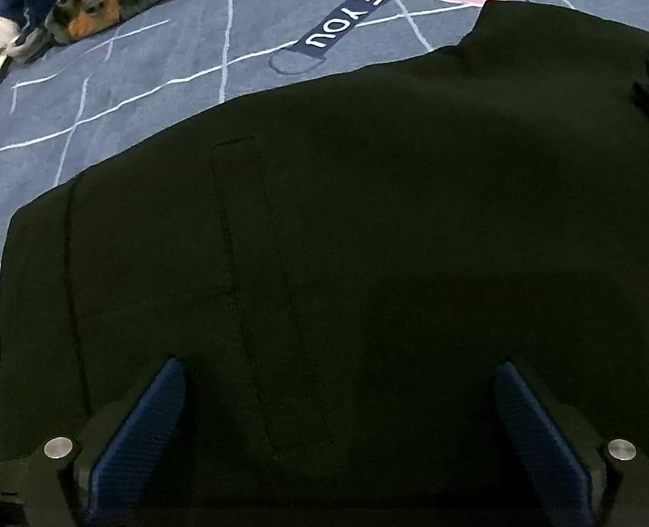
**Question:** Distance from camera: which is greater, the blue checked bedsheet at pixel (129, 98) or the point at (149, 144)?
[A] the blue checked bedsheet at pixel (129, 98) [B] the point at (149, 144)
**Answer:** [A]

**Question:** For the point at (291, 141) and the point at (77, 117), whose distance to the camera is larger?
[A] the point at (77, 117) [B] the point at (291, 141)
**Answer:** [A]

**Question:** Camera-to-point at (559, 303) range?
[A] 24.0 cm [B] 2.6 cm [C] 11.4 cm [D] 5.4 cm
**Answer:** [C]

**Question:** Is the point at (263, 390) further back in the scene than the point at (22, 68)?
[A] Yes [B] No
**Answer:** [B]

